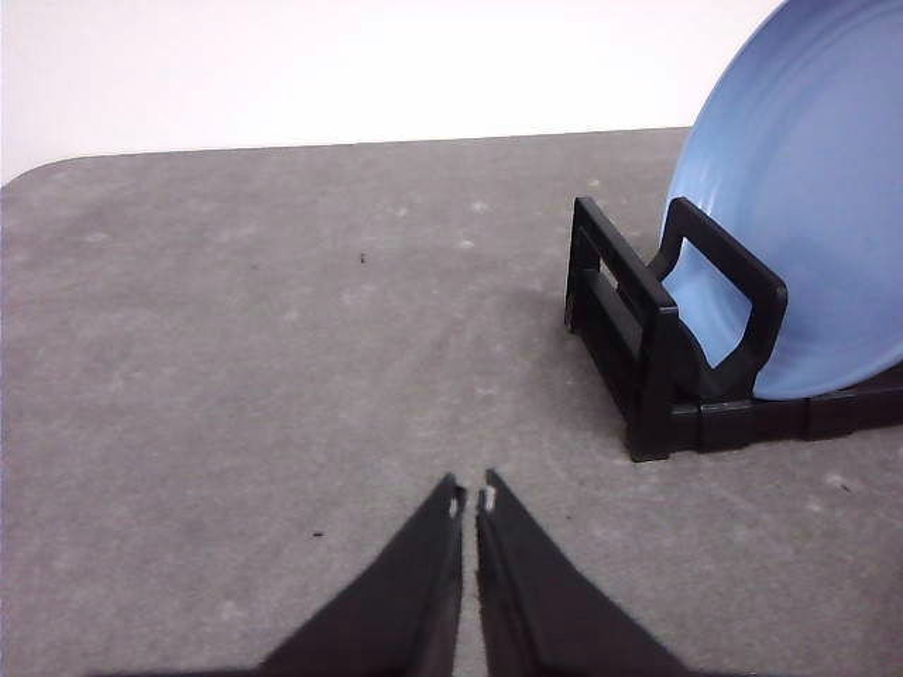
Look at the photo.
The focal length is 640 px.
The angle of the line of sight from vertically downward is 56 degrees.
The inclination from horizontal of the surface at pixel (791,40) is 89 degrees.
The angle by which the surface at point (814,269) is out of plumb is 22 degrees.
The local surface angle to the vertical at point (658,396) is 0 degrees.
